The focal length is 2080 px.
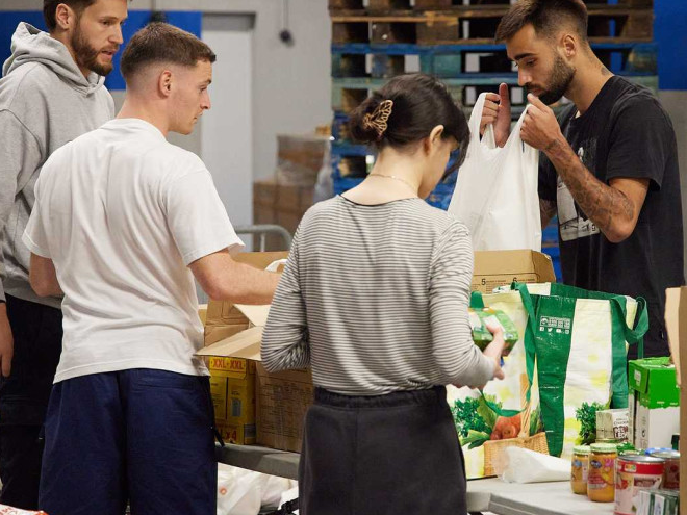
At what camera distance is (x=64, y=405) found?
16.1ft

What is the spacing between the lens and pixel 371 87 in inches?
406

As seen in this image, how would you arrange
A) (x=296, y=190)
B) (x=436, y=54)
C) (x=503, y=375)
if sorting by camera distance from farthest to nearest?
1. (x=296, y=190)
2. (x=436, y=54)
3. (x=503, y=375)

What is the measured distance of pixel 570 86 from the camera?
6.16 meters

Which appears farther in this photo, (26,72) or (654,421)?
(26,72)

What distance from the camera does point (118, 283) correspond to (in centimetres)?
483

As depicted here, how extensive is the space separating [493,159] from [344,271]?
1968mm

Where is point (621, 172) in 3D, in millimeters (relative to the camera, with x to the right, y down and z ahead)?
(760, -233, 5662)

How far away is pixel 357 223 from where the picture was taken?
4129mm

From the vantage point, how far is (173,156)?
15.7 ft

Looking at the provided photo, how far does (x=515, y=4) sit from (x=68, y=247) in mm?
1914

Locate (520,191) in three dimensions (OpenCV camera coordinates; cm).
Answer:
(50, -19, 590)

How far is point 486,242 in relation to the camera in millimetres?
5876

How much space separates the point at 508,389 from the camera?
476 cm

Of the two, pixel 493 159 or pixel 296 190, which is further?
pixel 296 190

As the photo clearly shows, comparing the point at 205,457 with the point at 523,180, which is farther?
the point at 523,180

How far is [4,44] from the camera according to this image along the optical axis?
592 inches

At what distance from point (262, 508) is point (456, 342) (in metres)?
4.43

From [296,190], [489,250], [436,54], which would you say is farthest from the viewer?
[296,190]

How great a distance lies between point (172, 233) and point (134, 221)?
9 cm

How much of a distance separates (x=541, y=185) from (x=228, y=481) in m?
2.16

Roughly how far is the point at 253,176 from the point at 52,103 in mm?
15139

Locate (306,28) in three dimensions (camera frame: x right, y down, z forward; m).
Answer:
(-0.38, -2.33, 21.15)
